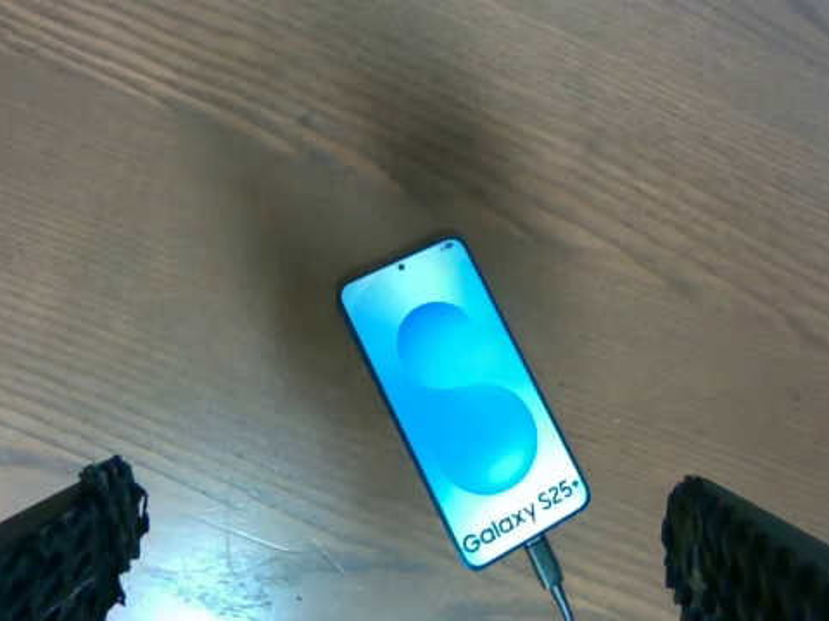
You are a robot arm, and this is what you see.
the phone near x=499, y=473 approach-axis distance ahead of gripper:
14.6 cm
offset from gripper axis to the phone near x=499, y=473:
Right 4.9 cm / down 12.4 cm
